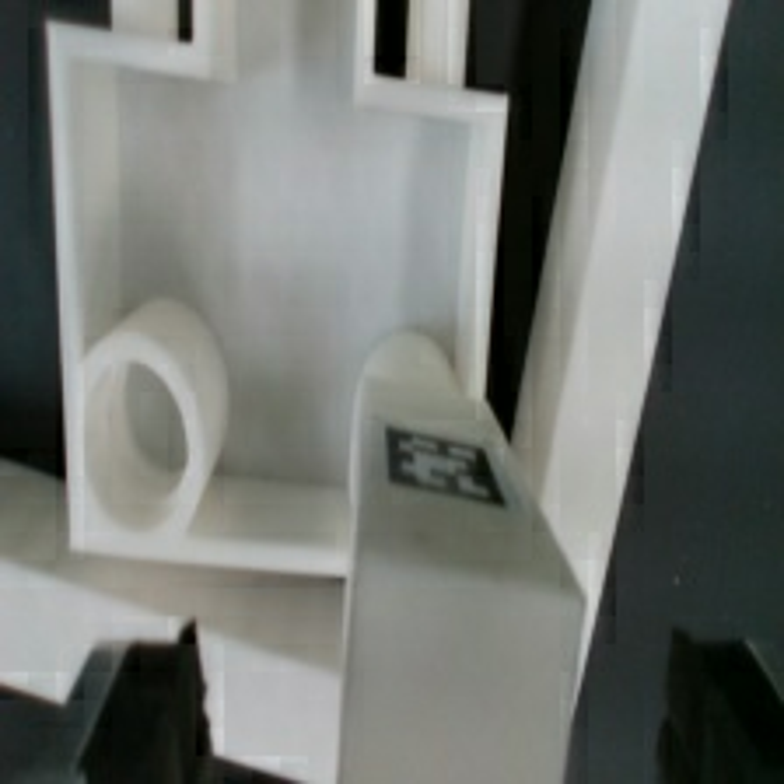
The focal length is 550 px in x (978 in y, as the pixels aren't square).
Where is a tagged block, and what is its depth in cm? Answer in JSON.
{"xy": [449, 561], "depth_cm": 7.3}
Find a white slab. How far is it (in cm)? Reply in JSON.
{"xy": [281, 246], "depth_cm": 15.6}
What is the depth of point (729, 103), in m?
0.159
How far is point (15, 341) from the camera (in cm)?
15.9
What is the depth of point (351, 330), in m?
0.161
